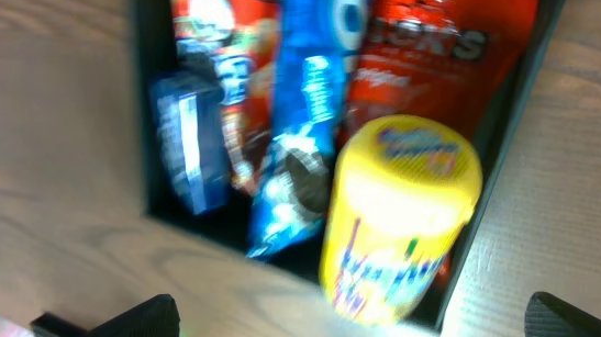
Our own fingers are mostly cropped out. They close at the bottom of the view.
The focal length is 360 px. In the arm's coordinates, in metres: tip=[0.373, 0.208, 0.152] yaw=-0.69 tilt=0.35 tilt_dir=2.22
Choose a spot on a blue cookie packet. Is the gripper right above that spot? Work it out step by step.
Blue cookie packet: pixel (186, 98)
Where the gripper would land: (388, 243)
Offset right in the picture ≈ -0.116 m
Offset up in the picture ≈ 0.047 m
Picture right, in the arm's axes = (cos(yaw), sin(yaw)) = (cos(-0.69), sin(-0.69)) = (0.771, -0.637)
Picture up, in the arm's axes = (-sin(yaw), cos(yaw)) = (0.637, 0.771)
Move = offset right × picture right + offset up × picture up = -0.116 × (0.771, -0.637) + 0.047 × (0.637, 0.771) = (-0.059, 0.110) m
Target = tip + move = (0.373, 0.208) + (-0.059, 0.110) = (0.314, 0.318) m
Length of the move = √((-0.059)² + 0.110²) = 0.125 m
Lined up (within 0.02 m)? 0.125 ≥ 0.02, so no
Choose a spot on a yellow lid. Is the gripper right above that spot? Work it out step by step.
Yellow lid: pixel (408, 171)
Where the gripper would land: (388, 243)
Offset right in the picture ≈ 0.006 m
Offset up in the picture ≈ 0.028 m
Picture right, in the arm's axes = (cos(yaw), sin(yaw)) = (cos(-0.69), sin(-0.69)) = (0.771, -0.637)
Picture up, in the arm's axes = (-sin(yaw), cos(yaw)) = (0.637, 0.771)
Move = offset right × picture right + offset up × picture up = 0.006 × (0.771, -0.637) + 0.028 × (0.637, 0.771) = (0.022, 0.018) m
Target = tip + move = (0.373, 0.208) + (0.022, 0.018) = (0.395, 0.226) m
Length of the move = √(0.022² + 0.018²) = 0.028 m
Lined up (within 0.02 m)? 0.028 ≥ 0.02, so no
